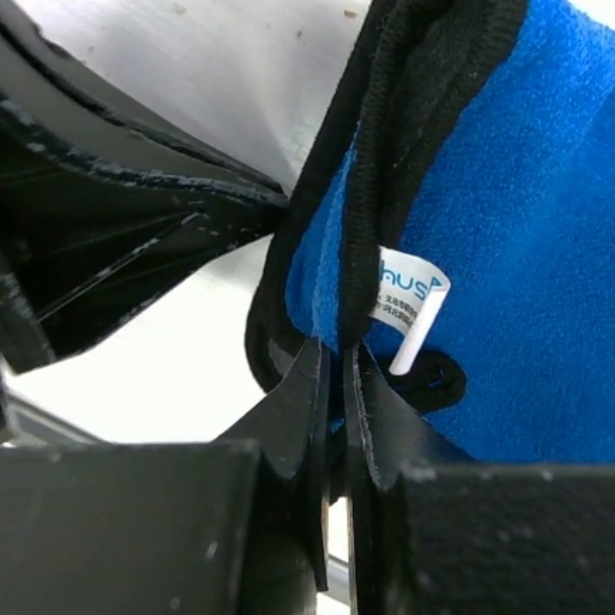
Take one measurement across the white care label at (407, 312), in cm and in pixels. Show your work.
Real span ~ 1.5 cm
Edges: (373, 308), (435, 317)
Span in pixels = sqrt((435 - 373)**2 + (317 - 308)**2) = 63 px
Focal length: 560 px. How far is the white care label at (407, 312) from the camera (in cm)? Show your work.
Depth = focal length * real span / span in pixels = 560 * 1.5 / 63 = 13.3 cm
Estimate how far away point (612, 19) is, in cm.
15.3
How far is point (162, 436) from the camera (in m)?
0.227
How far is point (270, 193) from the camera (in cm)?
16.3
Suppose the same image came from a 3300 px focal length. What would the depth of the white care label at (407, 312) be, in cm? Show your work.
Depth = focal length * real span / span in pixels = 3300 * 1.5 / 63 = 78.6 cm
